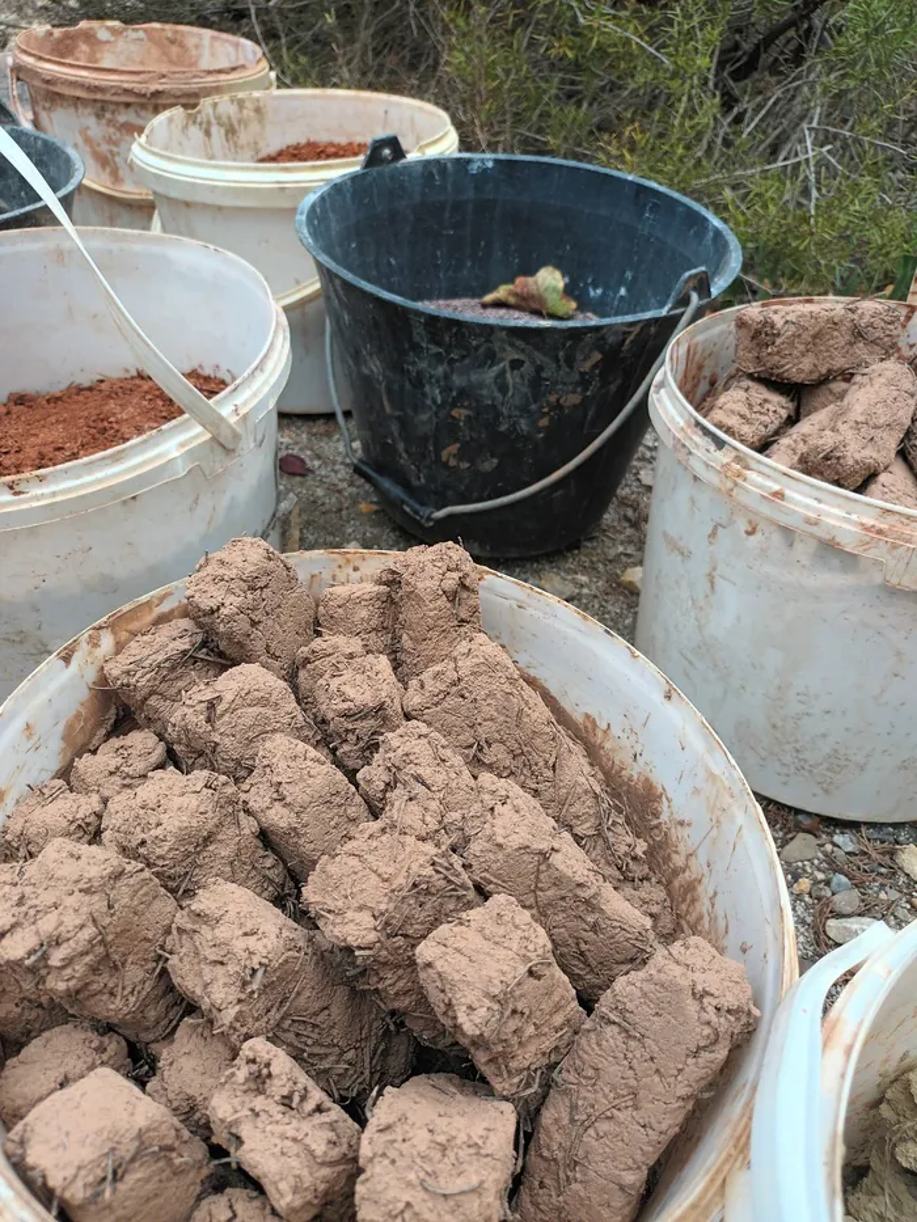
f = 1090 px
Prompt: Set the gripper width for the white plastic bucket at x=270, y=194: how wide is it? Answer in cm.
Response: 28.3 cm

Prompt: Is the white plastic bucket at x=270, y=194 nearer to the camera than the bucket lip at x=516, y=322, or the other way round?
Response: The bucket lip

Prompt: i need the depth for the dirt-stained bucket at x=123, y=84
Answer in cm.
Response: 105.4 cm

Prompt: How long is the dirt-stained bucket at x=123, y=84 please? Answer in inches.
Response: 10.2 in

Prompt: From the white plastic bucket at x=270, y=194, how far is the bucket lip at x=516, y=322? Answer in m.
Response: 0.305 m

